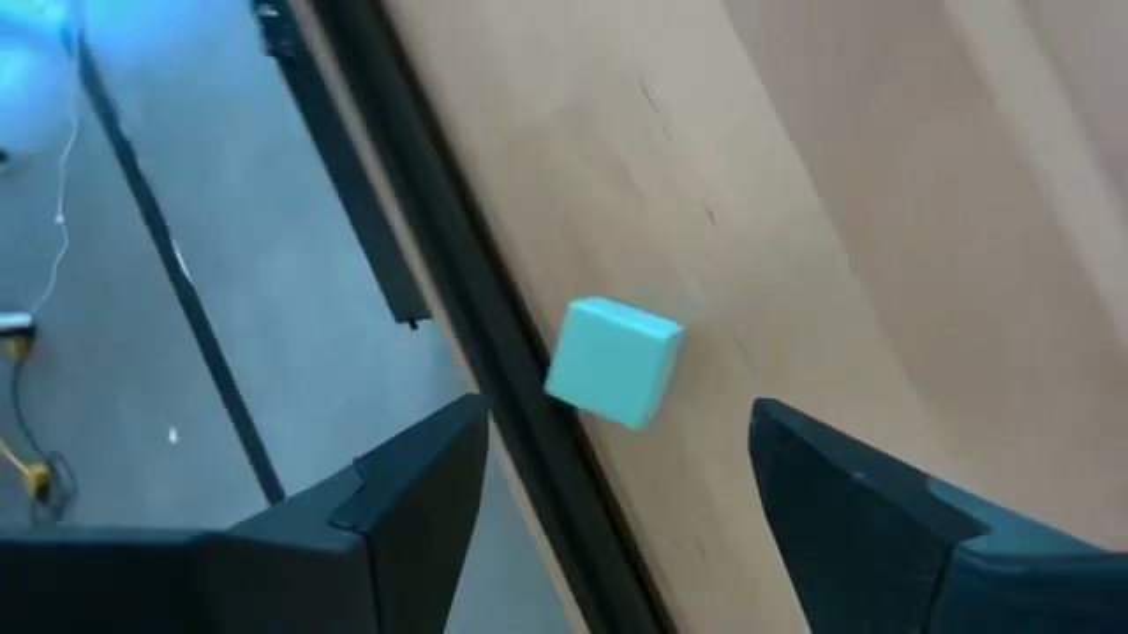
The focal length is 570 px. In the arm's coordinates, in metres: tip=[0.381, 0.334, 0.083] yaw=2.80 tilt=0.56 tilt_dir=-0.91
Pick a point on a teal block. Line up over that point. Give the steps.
Teal block: pixel (617, 346)
Spot straight below the gripper: (717, 373)
Error right in the picture ≈ -0.022 m
Error up in the picture ≈ 0.010 m
Picture right, in the arm's axes = (cos(yaw), sin(yaw)) = (cos(2.80), sin(2.80)) = (-0.942, 0.335)
Picture up, in the arm's axes = (-sin(yaw), cos(yaw)) = (-0.335, -0.942)
Move = error right × picture right + error up × picture up = -0.022 × (-0.942, 0.335) + 0.010 × (-0.335, -0.942) = (0.017, -0.017) m
Target = tip + move = (0.381, 0.334) + (0.017, -0.017) = (0.398, 0.317) m
Distance to move = √(0.017² + (-0.017)²) = 0.024 m
Lined up before moving (within 0.02 m)? 0.024 ≥ 0.02, so no
